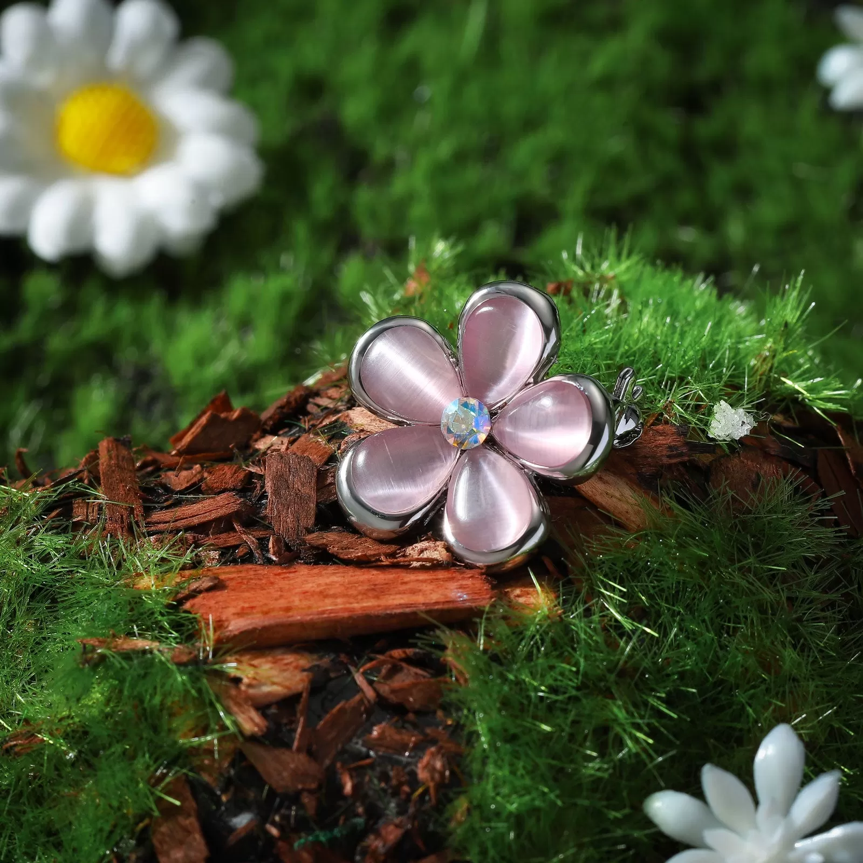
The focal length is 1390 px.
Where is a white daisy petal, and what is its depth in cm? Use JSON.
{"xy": [208, 114], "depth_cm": 20.1}
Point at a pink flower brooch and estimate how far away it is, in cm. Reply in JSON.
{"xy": [475, 426], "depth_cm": 13.2}
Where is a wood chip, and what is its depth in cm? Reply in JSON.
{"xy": [333, 600], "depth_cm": 12.5}
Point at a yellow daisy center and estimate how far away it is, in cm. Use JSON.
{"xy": [106, 129], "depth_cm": 19.9}
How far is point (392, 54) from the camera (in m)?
0.226
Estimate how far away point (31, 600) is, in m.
0.133
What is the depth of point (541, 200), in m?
0.213
